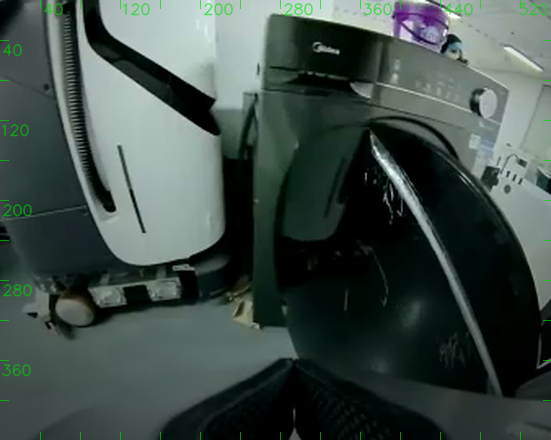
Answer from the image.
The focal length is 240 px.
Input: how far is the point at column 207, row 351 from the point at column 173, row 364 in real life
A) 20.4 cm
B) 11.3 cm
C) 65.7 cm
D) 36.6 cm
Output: B
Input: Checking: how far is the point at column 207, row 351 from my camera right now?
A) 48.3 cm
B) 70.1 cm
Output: B
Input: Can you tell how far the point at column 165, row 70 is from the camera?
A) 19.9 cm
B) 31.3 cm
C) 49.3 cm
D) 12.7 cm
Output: C
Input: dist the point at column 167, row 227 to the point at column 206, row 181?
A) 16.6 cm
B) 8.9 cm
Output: A
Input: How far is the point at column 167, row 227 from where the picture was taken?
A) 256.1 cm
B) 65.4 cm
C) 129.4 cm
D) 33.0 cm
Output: B
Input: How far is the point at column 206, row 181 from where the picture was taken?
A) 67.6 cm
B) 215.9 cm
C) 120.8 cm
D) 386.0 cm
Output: A
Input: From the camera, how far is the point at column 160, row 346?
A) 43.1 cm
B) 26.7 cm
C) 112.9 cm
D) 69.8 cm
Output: D
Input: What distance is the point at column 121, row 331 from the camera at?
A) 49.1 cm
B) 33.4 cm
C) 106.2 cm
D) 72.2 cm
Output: D
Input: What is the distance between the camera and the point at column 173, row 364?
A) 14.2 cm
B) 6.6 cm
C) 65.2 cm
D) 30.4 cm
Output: C
